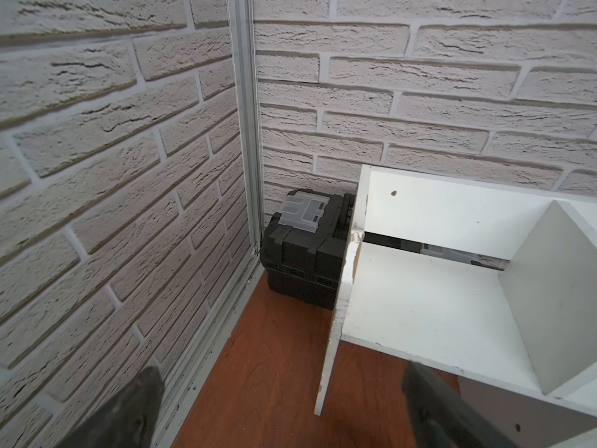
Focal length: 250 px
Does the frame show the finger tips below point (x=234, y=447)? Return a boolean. False
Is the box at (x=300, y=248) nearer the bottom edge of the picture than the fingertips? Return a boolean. False
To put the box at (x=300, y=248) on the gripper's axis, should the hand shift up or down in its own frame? Down
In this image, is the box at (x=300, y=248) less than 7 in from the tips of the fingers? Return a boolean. False
